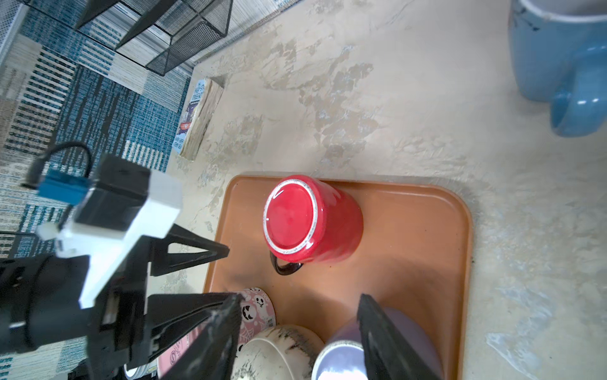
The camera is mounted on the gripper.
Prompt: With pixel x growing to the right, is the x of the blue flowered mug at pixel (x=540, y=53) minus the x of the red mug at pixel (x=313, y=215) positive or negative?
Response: positive

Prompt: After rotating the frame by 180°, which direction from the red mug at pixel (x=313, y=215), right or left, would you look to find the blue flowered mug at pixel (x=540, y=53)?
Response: left

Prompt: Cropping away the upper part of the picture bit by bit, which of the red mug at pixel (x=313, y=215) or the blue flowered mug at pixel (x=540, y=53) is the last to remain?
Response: the red mug

